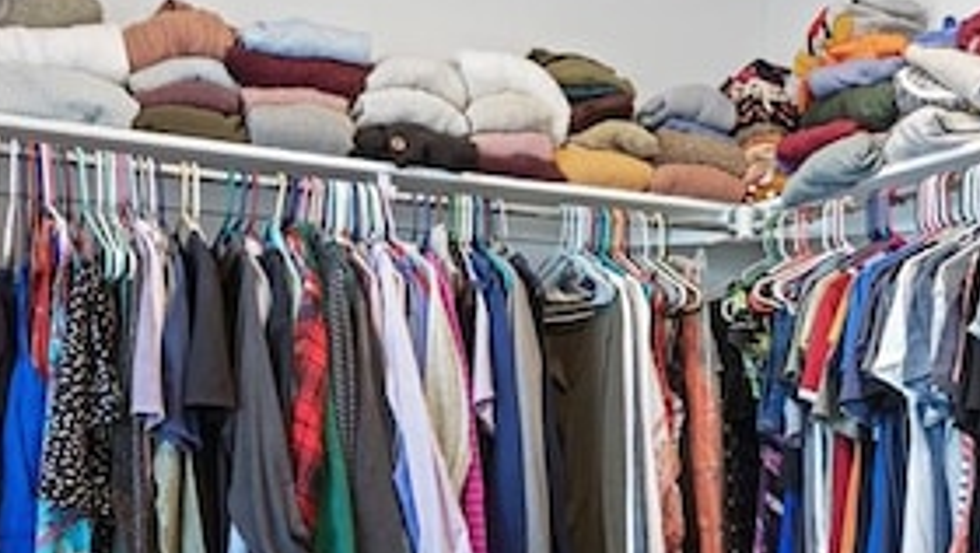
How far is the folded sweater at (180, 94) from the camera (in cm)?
211.3
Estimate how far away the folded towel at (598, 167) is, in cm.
256.6
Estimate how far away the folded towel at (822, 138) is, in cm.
253.7
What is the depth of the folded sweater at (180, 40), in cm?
214.8
